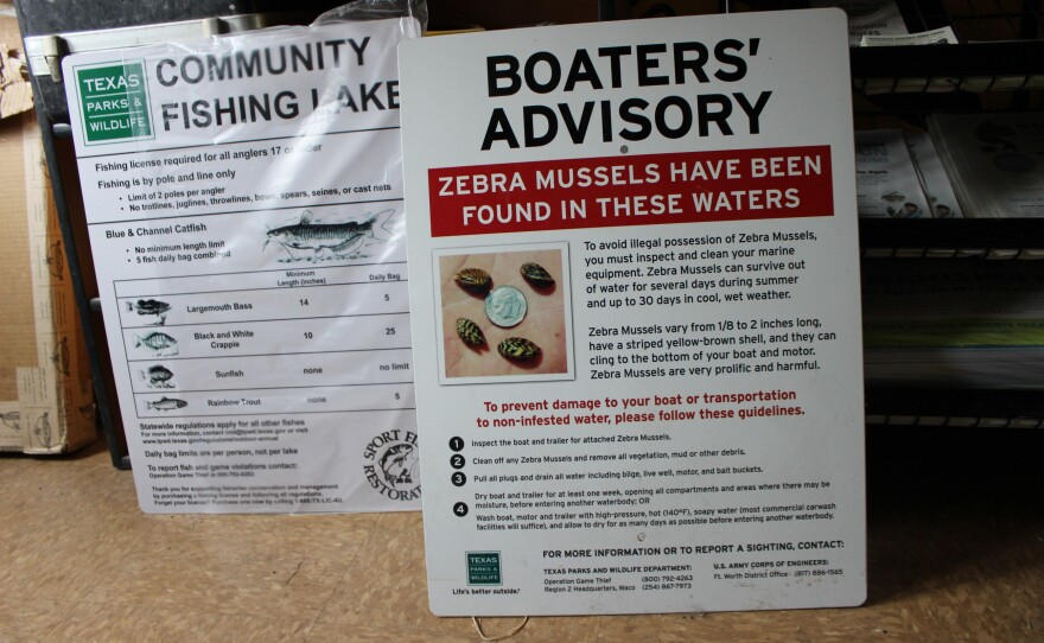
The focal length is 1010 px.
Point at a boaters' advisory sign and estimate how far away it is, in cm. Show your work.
Pixel: (637, 313)
Opposite edges: (628, 24), (647, 608)
Size in pixels = sqrt((647 - 628)**2 + (608 - 24)**2) = 584 px
True size ~ 60.0 cm
Depth = focal length * true size / size in pixels = 1010 * 60.0 / 584 = 103.8 cm
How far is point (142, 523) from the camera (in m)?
1.307
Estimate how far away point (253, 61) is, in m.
1.205
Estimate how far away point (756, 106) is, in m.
1.023
